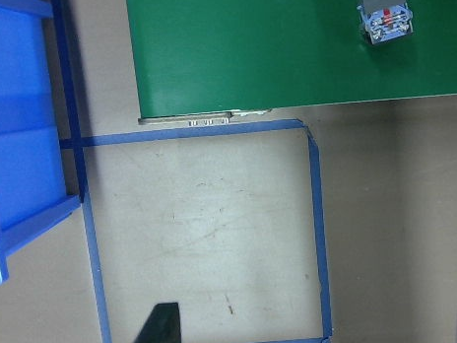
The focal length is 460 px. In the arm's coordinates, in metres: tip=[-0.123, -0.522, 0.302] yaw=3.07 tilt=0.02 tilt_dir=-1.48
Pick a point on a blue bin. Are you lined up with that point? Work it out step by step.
Blue bin: pixel (20, 200)
Going straight down, the gripper lands at: (303, 174)
Gap right in the picture ≈ -0.241 m
Gap up in the picture ≈ -0.004 m
Picture right, in the arm's axes = (cos(yaw), sin(yaw)) = (cos(3.07), sin(3.07)) = (-0.997, 0.072)
Picture up, in the arm's axes = (-sin(yaw), cos(yaw)) = (-0.072, -0.997)
Move = gap right × picture right + gap up × picture up = -0.241 × (-0.997, 0.072) + (-0.004) × (-0.072, -0.997) = (0.241, -0.013) m
Target = tip + move = (-0.123, -0.522) + (0.241, -0.013) = (0.118, -0.535) m
Length of the move = √(0.241² + (-0.013)²) = 0.241 m
Lined up (within 0.02 m)? 0.241 ≥ 0.02, so no
